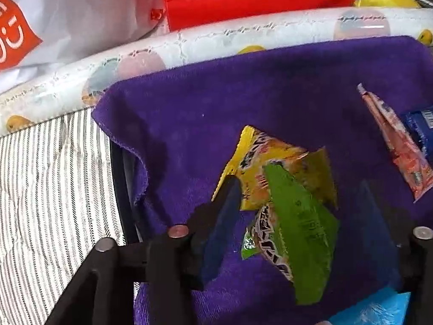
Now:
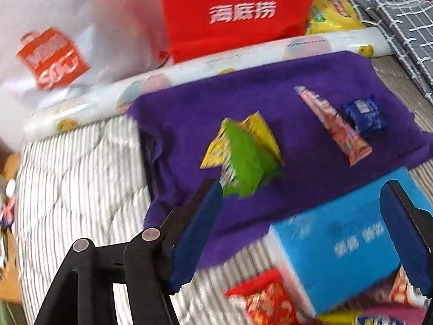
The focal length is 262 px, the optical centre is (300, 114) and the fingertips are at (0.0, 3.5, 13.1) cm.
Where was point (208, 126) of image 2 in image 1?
[220, 137]
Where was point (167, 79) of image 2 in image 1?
[157, 58]
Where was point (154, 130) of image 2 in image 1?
[135, 146]
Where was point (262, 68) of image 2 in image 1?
[303, 49]
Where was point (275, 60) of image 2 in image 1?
[323, 39]
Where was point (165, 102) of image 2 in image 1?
[152, 94]
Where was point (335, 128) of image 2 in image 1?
[400, 150]
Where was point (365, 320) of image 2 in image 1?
out of view
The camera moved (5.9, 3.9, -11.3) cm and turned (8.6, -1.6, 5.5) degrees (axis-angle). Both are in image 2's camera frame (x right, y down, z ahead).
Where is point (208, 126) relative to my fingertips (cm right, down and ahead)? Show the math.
In image 1: (220, 137)
Lens distortion: small
Corrected for the turn = (220, 137) rotated by (-8.6, 1.6, -5.5) degrees = (230, 185)
Disparity in y = 185 - 126 = 59 px
Pixels from centre = 185 - 114 = 71 px
Depth = (focal length · move down - pixels from centre · move ahead) / disparity = (262 · 3.9 - 71 · (-11.3)) / 59 = (1021.8 - (-802.3)) / 59 = 1824.1 / 59 = 30.9 cm
Right of the camera ≈ -11.3 cm
Down from the camera ≈ 1.4 cm
Offset = (right, down, depth) - fingertips = (-11.3, 1.4, 30.9) - (0.0, 3.5, 13.1) = (-11.3, -2.1, 17.8) cm
Would the fingertips close on that exact spot? no
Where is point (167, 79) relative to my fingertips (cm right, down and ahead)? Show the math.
In image 1: (157, 58)
Lens distortion: large, but it mostly cancels out here
Corrected for the turn = (157, 58) rotated by (-8.6, 1.6, -5.5) degrees = (166, 112)
Disparity in y = 112 - 79 = 33 px
Pixels from centre = 112 - 114 = -2 px
Depth = (focal length · move down - pixels from centre · move ahead) / disparity = (262 · 3.9 - (-2) · (-11.3)) / 33 = (1021.8 - 22.6) / 33 = 999.2 / 33 = 30.3 cm
Right of the camera ≈ -17.1 cm
Down from the camera ≈ -4.5 cm
Offset = (right, down, depth) - fingertips = (-17.1, -4.5, 30.3) - (0.0, 3.5, 13.1) = (-17.1, -8.0, 17.2) cm
Would the fingertips close on that exact spot? no
